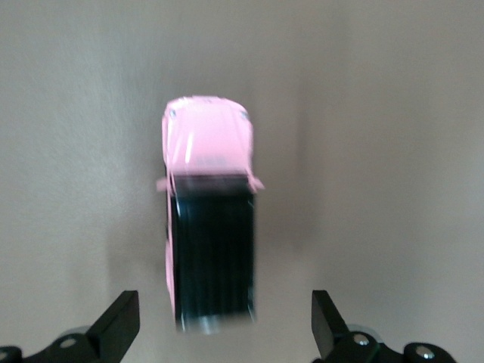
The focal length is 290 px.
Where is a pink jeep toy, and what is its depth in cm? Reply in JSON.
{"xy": [210, 184], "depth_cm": 12.7}
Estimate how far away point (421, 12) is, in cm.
21.2
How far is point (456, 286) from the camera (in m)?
0.249
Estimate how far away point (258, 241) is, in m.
0.204
